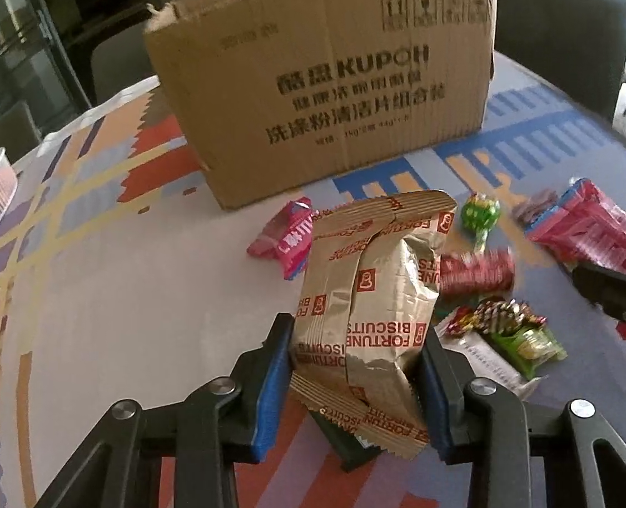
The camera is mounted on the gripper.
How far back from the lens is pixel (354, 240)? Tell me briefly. Measured from the camera, pixel (354, 240) is 11.1 centimetres away.
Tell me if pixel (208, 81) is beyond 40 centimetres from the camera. no
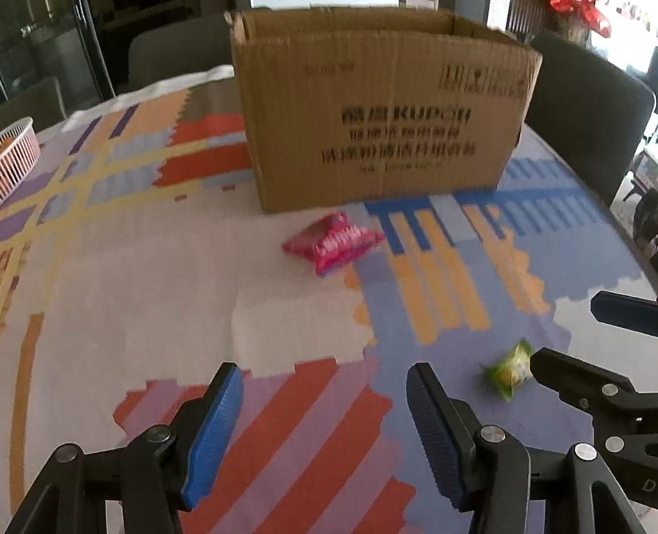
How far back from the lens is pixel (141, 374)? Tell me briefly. Measured from the camera, pixel (141, 374) is 19.7 centimetres away.
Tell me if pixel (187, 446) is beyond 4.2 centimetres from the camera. yes
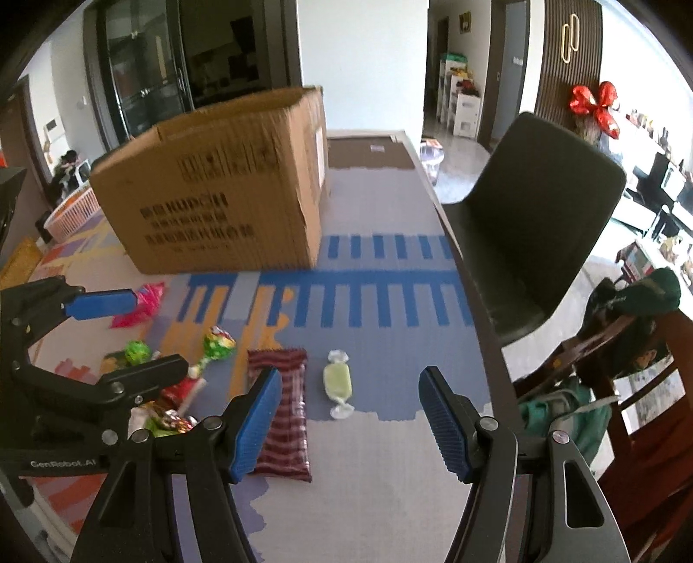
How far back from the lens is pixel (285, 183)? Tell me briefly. Measured from the camera, pixel (285, 183) is 17.3 centimetres away.
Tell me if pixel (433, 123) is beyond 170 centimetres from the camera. yes
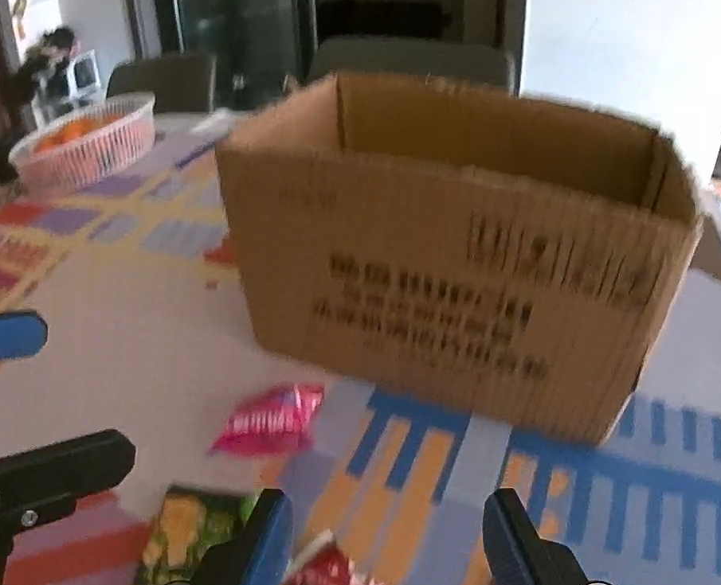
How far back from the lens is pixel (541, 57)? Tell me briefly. Measured from the camera, pixel (541, 57) is 118.9 centimetres away.
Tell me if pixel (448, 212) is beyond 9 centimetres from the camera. yes
